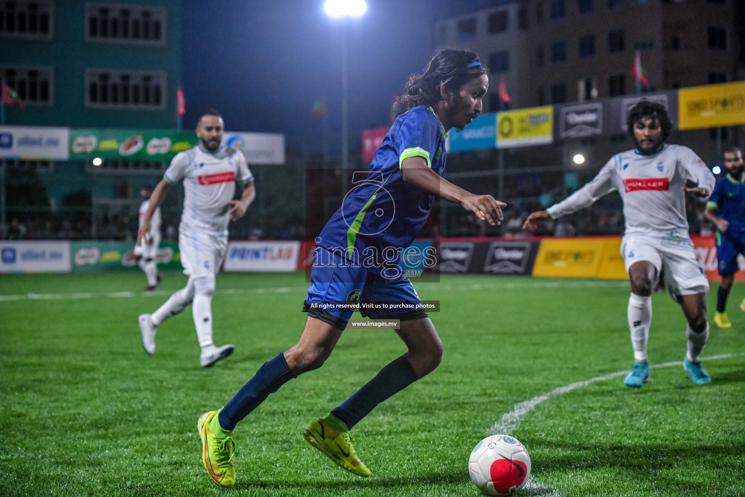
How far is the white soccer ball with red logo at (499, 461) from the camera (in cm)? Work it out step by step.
Edge pixels: (468, 464), (531, 464)
Real size ≈ 29.6 cm
Apparent size = 531 - 468 = 63 px
Focal length ≈ 710 px
Distance from the camera = focal length * real size / apparent size = 710 * 29.6 / 63 = 333.6 cm
